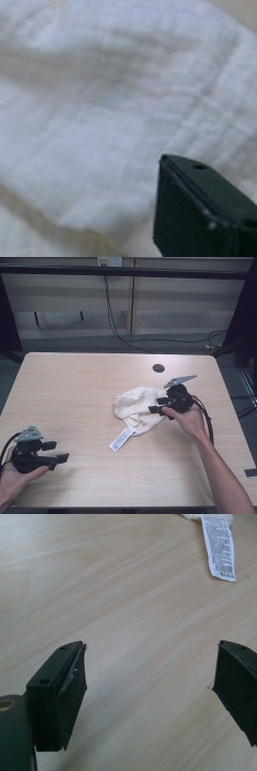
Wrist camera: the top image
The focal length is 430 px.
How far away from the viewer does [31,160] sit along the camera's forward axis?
0.529 ft

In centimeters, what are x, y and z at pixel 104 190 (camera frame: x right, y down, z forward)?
(-0.9, 2.2, 15.4)

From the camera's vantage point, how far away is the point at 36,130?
0.168m

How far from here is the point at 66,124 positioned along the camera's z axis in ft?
0.557

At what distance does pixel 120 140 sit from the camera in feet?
0.547

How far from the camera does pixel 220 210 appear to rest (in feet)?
0.264

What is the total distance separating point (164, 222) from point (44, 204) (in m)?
0.066

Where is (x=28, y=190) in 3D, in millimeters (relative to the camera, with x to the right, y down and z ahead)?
(-37, 23, 156)

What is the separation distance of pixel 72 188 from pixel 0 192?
0.029 meters

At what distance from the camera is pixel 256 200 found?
16.7 cm

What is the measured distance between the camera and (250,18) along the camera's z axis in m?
0.216

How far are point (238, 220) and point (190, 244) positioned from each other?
1.5cm

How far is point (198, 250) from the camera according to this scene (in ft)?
0.276

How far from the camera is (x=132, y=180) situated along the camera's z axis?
0.504ft

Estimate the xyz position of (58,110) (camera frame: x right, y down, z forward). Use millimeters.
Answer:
(-28, -7, 173)
